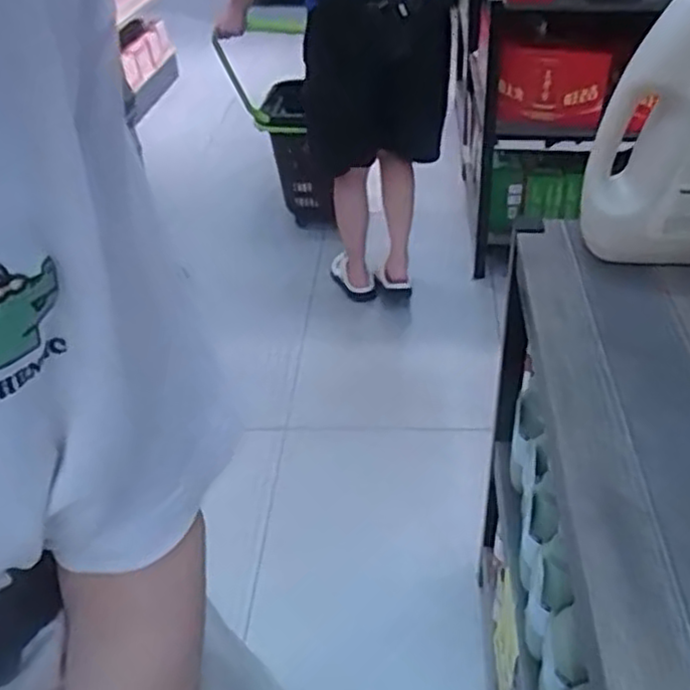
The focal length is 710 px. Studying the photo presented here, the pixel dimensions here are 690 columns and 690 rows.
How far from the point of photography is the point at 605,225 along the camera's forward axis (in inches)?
33.96

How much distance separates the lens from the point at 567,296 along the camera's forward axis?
830 millimetres

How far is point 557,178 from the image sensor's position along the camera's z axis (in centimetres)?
200.6

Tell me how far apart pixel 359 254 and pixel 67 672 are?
73.81 inches

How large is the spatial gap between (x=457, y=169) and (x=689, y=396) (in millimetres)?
2049

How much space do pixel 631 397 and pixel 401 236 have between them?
145.6cm

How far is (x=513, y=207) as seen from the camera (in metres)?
2.072

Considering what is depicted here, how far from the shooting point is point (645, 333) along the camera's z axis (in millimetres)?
765

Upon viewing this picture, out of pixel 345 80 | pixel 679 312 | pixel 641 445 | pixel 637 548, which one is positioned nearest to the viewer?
pixel 637 548

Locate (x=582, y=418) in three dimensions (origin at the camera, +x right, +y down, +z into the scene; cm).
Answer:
(22.9, 7.1, 66.1)

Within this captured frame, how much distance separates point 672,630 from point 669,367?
1.038 feet

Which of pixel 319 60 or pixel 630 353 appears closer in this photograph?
pixel 630 353

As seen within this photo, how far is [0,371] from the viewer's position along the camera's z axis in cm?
24.9

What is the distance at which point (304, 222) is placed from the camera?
2.486 metres

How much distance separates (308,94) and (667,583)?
1.540 meters

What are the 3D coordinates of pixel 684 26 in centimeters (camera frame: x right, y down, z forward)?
(34.8, -32.5, 71.6)

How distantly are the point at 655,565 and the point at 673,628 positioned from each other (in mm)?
51

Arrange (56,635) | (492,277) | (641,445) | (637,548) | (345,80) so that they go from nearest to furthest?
(56,635) → (637,548) → (641,445) → (345,80) → (492,277)

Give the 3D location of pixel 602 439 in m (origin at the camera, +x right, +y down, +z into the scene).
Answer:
(0.241, 0.088, 0.638)

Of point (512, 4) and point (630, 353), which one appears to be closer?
point (630, 353)

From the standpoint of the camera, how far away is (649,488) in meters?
0.581

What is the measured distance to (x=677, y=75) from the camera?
72.7 centimetres

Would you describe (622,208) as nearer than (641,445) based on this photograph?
No
